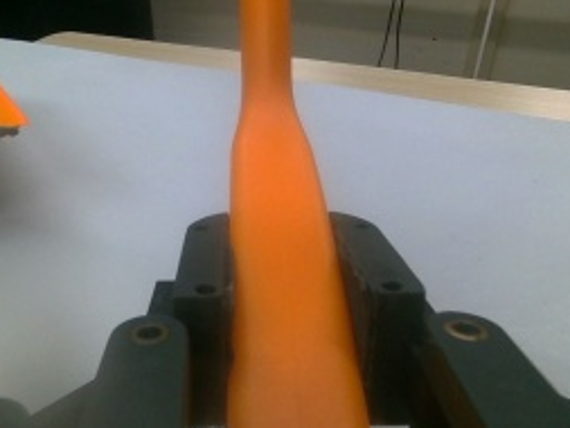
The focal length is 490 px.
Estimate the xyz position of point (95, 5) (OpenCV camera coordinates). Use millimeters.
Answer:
(-443, -488, 1110)

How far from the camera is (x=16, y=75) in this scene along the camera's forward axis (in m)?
0.44

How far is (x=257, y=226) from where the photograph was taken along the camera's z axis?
103 mm

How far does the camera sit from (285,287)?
89mm

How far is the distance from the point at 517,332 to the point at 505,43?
4.304ft

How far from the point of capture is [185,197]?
0.916 ft

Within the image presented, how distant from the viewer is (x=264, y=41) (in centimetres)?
16.9

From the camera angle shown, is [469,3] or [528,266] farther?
[469,3]

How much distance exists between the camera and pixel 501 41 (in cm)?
132.7

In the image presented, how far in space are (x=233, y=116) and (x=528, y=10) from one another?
1190 millimetres

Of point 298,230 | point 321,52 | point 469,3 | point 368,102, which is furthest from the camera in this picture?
point 321,52

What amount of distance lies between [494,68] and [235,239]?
143.8 centimetres

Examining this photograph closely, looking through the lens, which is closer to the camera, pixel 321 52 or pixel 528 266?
pixel 528 266

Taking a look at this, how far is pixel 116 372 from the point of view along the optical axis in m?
0.06

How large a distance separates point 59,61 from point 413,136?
34.8 cm

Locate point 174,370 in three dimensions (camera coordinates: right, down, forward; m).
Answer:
(-0.014, 0.020, 0.062)

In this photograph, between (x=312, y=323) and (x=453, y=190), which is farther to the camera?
(x=453, y=190)

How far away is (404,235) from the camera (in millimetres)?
251

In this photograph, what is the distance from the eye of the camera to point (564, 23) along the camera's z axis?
1266 mm

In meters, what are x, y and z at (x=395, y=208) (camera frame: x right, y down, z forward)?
(0.058, -0.003, 0.269)

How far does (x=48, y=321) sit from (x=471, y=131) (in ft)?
0.91

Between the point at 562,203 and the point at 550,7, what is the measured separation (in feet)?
3.96

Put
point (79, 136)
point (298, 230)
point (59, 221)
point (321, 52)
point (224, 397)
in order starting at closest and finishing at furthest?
point (224, 397) → point (298, 230) → point (59, 221) → point (79, 136) → point (321, 52)
